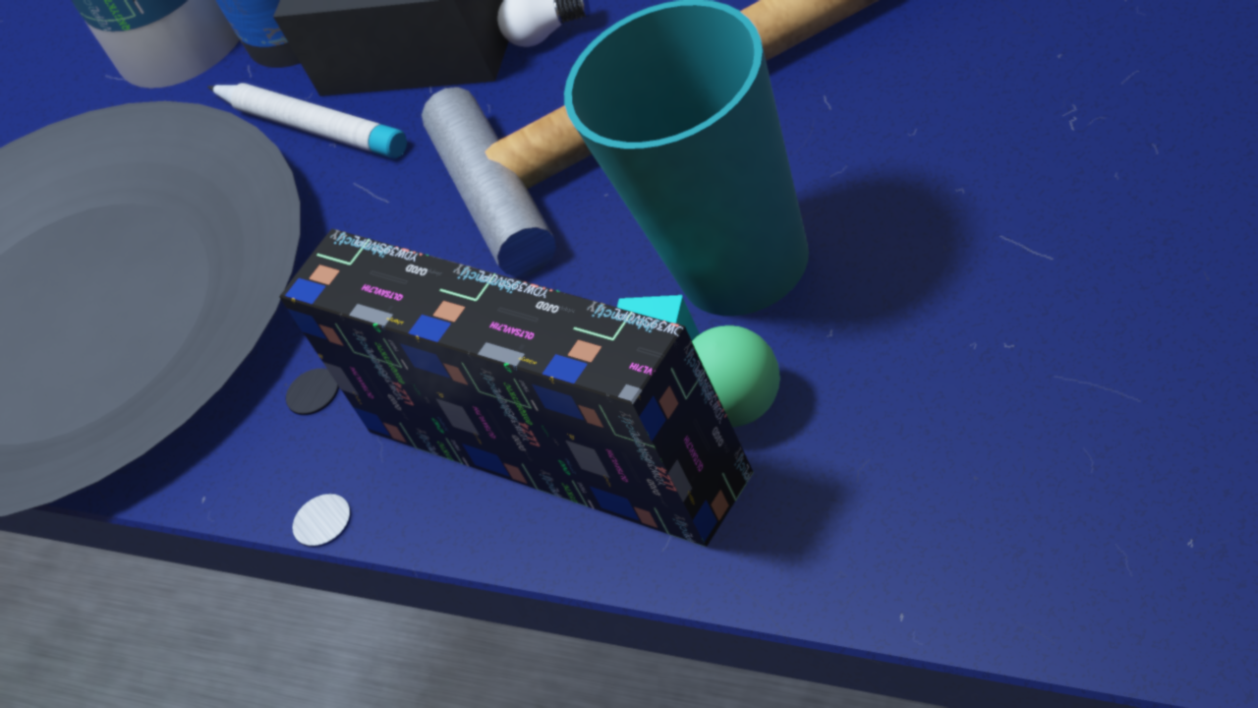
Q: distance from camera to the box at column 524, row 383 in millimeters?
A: ~830 millimetres
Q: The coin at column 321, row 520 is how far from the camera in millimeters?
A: ~930 millimetres
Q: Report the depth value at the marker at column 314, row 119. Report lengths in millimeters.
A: ~1082 millimetres
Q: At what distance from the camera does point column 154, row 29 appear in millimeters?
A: ~1130 millimetres
